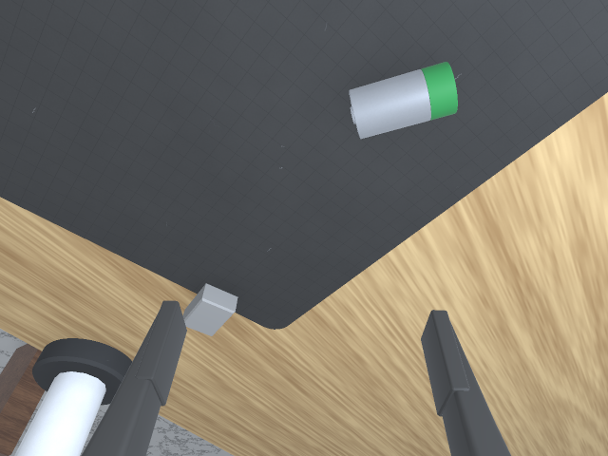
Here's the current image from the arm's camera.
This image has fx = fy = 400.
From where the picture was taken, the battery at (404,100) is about 20 cm away.
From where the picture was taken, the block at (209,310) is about 32 cm away.
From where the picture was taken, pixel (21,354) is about 143 cm away.
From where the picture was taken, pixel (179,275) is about 32 cm away.
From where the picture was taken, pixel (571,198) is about 27 cm away.
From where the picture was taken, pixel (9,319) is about 36 cm away.
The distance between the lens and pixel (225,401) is 45 cm.
